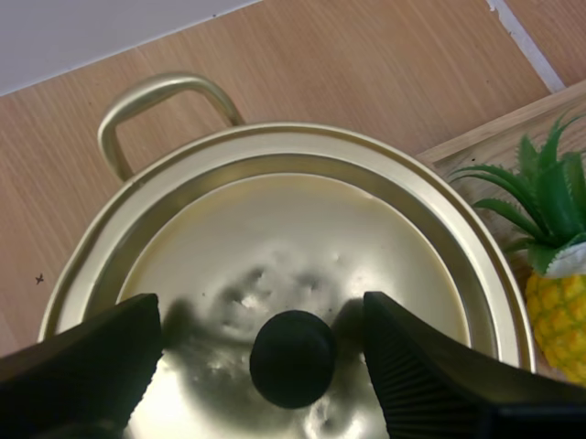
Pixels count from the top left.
breadth of the lid knob - 2.6 cm
camera depth of the lid knob - 10.7 cm
